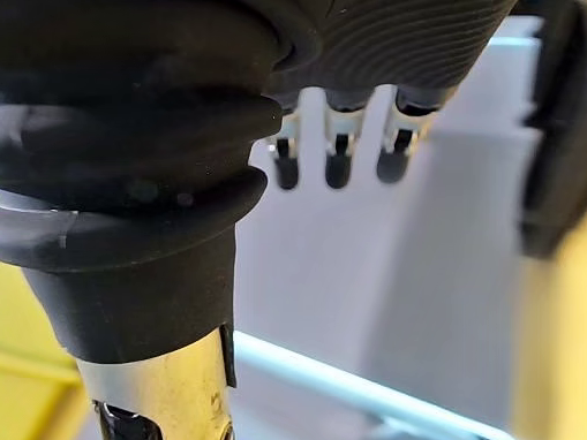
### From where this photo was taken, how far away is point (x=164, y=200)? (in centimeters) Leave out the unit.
6.2

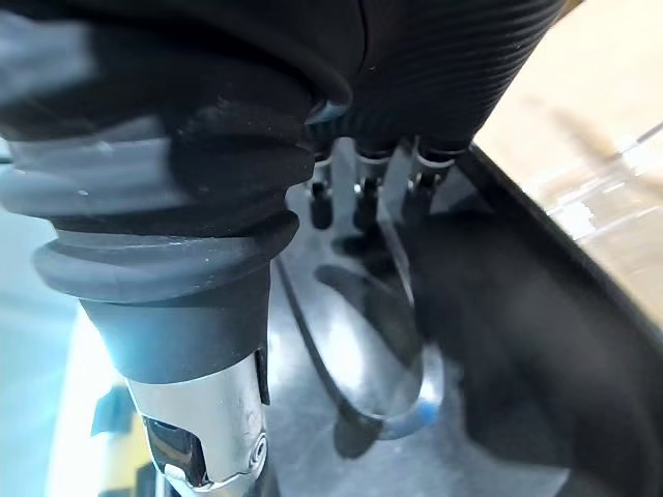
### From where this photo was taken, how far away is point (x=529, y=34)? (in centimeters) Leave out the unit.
6.1

